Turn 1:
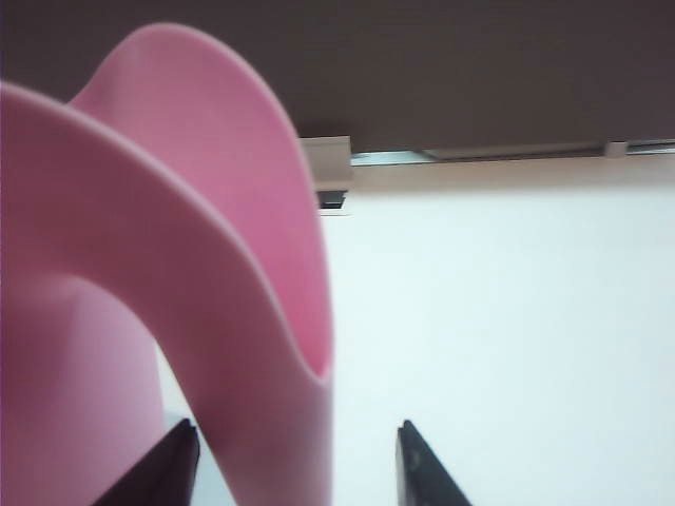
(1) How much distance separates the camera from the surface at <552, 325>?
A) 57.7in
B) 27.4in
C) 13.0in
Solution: C)
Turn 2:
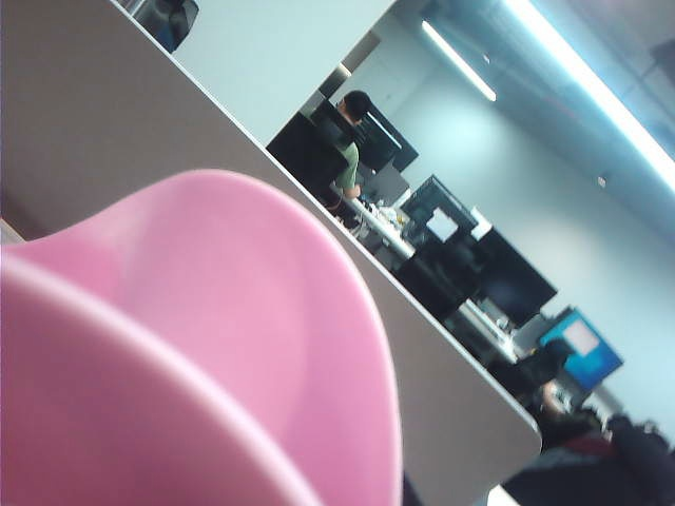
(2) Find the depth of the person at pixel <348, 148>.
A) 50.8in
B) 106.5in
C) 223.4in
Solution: B)
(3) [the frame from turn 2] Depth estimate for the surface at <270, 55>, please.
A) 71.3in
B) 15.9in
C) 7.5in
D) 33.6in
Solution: A)
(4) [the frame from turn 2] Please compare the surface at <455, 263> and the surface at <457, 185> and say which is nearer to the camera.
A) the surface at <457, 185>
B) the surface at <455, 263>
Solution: B)
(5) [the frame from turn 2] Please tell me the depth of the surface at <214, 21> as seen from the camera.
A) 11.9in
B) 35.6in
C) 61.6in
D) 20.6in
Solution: C)
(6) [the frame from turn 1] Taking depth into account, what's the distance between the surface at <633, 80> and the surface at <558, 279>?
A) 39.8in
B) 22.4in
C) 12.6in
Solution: C)
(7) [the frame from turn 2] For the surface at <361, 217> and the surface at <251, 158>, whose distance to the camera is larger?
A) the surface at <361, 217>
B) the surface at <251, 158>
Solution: A)
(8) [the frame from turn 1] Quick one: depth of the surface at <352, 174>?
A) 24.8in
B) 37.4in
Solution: A)
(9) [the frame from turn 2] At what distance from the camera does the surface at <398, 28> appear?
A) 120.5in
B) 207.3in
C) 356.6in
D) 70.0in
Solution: B)
